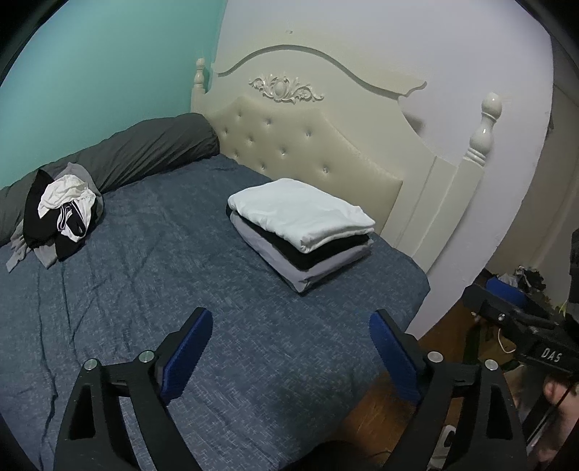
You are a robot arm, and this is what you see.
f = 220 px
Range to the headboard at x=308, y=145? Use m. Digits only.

0.70

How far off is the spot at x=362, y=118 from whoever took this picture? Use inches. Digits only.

22

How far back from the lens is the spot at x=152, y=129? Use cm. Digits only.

78

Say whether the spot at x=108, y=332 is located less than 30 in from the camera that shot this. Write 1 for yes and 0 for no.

1

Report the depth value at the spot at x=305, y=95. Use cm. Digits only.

63

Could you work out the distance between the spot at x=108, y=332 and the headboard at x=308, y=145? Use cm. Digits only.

78

